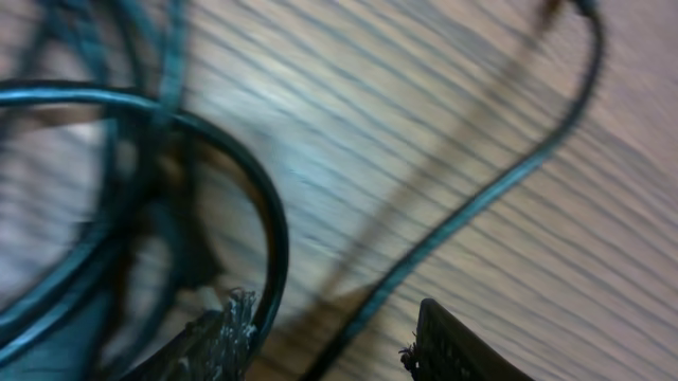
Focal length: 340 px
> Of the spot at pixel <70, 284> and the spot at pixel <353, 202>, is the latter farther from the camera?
yep
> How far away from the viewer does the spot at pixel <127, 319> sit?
roughly 9.1 centimeters
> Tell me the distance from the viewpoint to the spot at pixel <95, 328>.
roughly 8.8 centimeters
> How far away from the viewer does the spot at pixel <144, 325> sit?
roughly 9.2 centimeters
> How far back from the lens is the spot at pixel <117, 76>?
roughly 9.1 centimeters
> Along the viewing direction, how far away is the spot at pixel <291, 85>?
roughly 10.8 centimeters
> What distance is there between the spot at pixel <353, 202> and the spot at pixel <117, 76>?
roughly 7.6 centimeters
